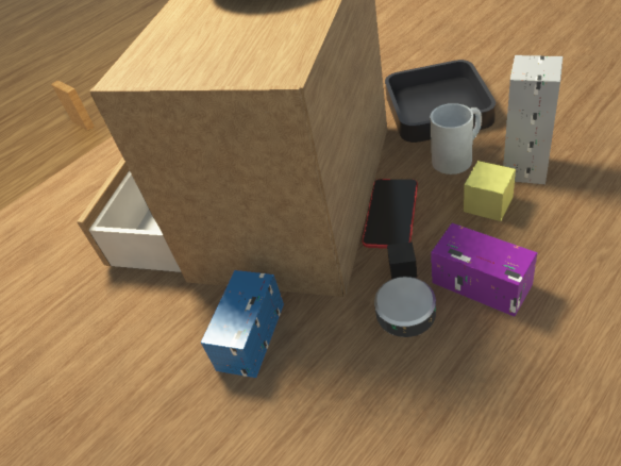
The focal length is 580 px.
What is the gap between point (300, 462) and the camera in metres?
0.714

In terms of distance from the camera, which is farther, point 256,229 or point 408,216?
point 408,216

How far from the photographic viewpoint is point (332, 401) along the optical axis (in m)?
0.762

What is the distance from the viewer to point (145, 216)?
1.066 meters

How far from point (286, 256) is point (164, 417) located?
0.891 ft

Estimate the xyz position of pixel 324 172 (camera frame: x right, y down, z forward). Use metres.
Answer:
(0.018, -0.075, 0.723)

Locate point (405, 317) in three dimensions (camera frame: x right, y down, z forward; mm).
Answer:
(129, 114, 789)

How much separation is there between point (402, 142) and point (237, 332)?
1.728ft

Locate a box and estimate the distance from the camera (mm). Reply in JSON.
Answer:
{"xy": [483, 268], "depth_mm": 779}

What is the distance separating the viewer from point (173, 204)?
0.812m

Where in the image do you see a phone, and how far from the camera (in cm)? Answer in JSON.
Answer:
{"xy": [390, 213], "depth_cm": 96.8}

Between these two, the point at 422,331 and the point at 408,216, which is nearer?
the point at 422,331

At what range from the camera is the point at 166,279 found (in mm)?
963

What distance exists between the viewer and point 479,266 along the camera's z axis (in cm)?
78.2

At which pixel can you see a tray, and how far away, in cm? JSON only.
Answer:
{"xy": [433, 93], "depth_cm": 119.4}

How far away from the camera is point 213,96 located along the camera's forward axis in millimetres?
653

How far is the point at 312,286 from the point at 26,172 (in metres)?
1.988

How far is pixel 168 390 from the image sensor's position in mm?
815

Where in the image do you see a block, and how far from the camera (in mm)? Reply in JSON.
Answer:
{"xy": [402, 260], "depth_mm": 855}

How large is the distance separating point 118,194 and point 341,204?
407mm
